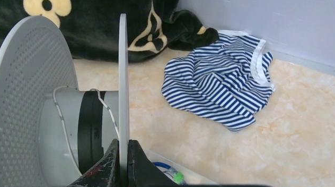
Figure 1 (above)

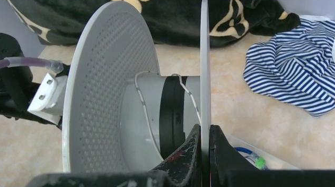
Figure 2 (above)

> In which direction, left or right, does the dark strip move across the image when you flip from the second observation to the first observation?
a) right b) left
b
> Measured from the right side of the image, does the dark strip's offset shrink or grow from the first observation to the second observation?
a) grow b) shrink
b
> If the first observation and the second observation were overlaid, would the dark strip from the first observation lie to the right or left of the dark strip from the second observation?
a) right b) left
b
